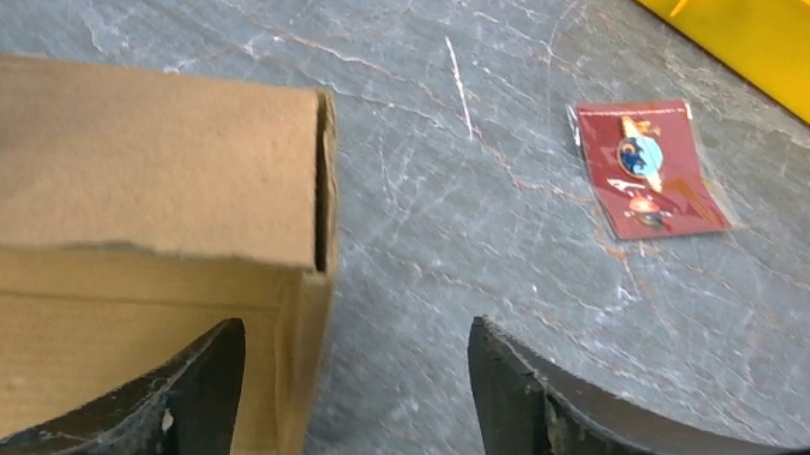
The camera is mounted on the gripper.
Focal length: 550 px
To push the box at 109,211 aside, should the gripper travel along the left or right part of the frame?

left

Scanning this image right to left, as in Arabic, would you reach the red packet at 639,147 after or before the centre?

before

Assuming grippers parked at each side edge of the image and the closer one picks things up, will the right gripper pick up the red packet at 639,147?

yes

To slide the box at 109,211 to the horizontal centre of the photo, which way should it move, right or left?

right

